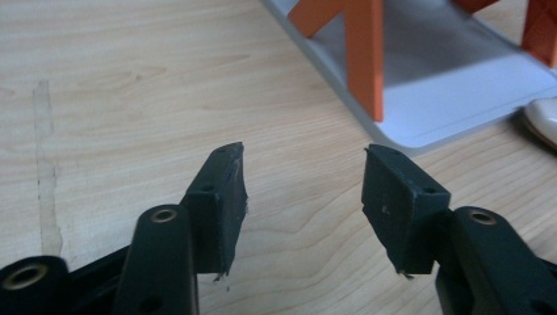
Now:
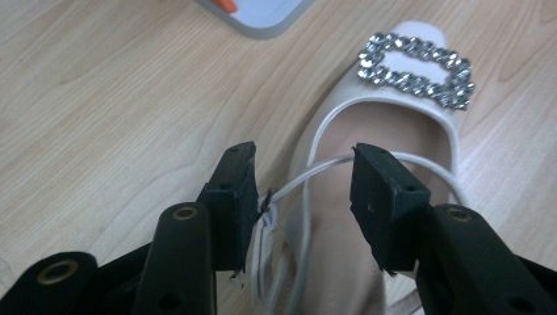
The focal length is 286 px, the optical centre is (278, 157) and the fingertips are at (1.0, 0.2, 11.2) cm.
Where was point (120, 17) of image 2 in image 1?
[275, 84]
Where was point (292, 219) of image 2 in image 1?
out of view
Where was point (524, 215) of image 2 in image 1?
out of view
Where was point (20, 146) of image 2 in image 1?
[142, 139]
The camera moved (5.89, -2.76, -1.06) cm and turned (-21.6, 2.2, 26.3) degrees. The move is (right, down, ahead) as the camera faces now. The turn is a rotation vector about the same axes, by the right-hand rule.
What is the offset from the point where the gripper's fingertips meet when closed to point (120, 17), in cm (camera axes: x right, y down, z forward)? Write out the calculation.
Match in image 1: (275, 84)
Lens distortion: small
Corrected for the turn = (275, 84) rotated by (21.6, -2.2, -26.3) degrees = (197, -32)
Parallax in x = 197 - 120 = 77 px
Pixels from centre = 197 - 278 = -81 px
Depth = (focal length × move right - pixels from centre × move ahead) / parallax = (286 × 5.89 - (-81) × (-1.06)) / 77 = (1684.54 - 85.86) / 77 = 1598.68 / 77 = 20.8 cm
Right of the camera ≈ -11.6 cm
Down from the camera ≈ -10.3 cm
From the fingertips = (right, down, depth) - fingertips = (-11.6, -10.3, 20.8) - (1.0, 0.2, 11.2) = (-12.6, -10.5, 9.6) cm
Between the fingers? no
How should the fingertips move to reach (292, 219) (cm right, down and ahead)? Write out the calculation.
Match in image 1: out of view, so can't triangulate
Estimated depth ≈ 14.2 cm
Right of the camera = (x - centre x) × depth / focal length = (292 - 278) × 14.2 / 286 = 0.7 cm
Down from the camera = (y - centre y) × depth / focal length = (219 - 157) × 14.2 / 286 = 3.1 cm
From the fingertips = (right, down, depth) - fingertips = (0.7, 3.1, 14.2) - (1.0, 0.2, 11.2) = (-0.3, 2.9, 3.0) cm
Between the fingers? no
